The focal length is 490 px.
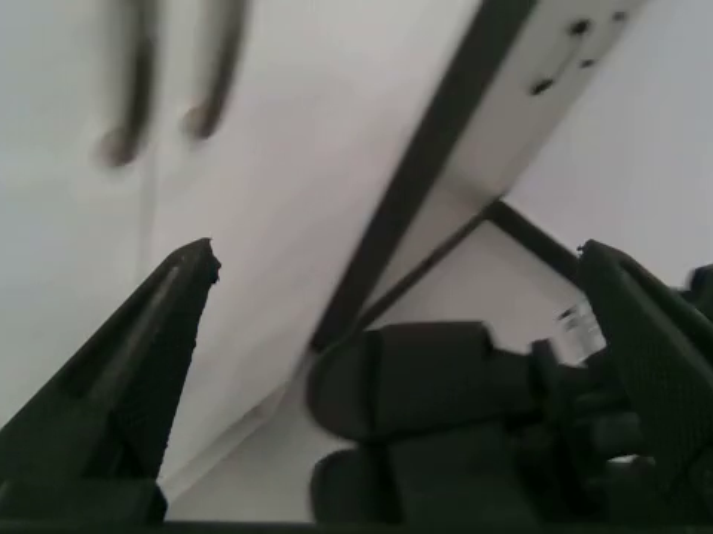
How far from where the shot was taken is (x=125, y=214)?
222 mm

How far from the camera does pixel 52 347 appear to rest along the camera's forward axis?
8.84 inches

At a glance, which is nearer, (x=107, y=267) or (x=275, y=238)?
(x=107, y=267)

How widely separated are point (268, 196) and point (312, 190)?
5.9cm

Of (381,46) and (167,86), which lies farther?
(381,46)

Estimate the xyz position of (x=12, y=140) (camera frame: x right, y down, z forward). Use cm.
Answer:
(-11.7, -4.3, 16.3)

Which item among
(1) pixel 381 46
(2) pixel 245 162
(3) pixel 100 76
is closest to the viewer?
(3) pixel 100 76

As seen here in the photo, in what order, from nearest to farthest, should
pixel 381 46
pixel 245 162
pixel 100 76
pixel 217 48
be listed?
pixel 100 76, pixel 217 48, pixel 245 162, pixel 381 46

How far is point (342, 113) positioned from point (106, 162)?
184 millimetres

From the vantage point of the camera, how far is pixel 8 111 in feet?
0.518

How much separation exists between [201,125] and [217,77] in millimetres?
24

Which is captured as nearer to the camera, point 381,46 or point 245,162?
point 245,162

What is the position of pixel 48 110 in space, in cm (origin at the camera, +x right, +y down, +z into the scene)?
(-10.7, -5.4, 16.8)

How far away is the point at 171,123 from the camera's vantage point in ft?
0.716

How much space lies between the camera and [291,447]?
76.7 cm

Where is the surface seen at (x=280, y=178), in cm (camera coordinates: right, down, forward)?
(-5.1, -5.8, 32.1)

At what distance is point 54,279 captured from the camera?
0.678 ft

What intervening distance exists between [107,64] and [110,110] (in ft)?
0.058

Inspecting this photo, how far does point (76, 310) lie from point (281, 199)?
0.153 m

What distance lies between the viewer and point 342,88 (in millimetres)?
328

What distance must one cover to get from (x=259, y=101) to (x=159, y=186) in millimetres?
72

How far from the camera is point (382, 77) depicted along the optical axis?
1.193ft

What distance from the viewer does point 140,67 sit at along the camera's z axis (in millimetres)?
190
